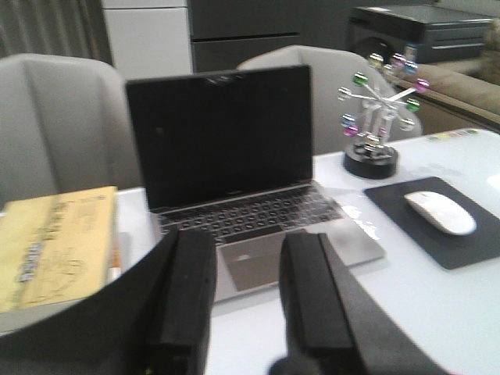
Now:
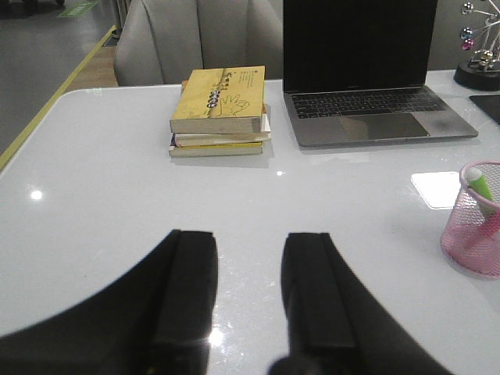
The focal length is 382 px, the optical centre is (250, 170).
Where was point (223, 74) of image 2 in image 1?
[51, 207]
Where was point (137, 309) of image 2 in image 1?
on the gripper
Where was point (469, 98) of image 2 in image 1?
[364, 192]
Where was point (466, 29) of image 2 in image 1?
[345, 115]
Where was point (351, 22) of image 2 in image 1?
[220, 121]
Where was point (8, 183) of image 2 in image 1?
out of view
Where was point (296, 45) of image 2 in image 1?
[156, 154]
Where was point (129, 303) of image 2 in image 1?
on the gripper
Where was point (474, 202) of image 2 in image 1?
out of view
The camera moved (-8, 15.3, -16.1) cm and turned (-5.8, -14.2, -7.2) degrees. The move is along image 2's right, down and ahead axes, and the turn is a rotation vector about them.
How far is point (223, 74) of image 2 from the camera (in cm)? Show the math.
Same point in image 1: (51, 207)
Lens distortion: small
Corrected for the turn = (51, 207) rotated by (5.8, 14.2, 7.2) degrees = (159, 149)
Parallax in y = 149 − 74 = 75 px
Pixels from centre = 149 − 170 = -21 px
Depth = (focal length × move down − pixels from centre × move ahead) / parallax = (382 × 15.3 − (-21) × (-16.1)) / 75 = (5844.6 − 338.1) / 75 = 5506.5 / 75 = 73.4 cm
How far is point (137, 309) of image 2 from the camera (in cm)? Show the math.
Same point in image 1: it moves with the camera, so can't triangulate
Estimated depth ≈ 7.3 cm
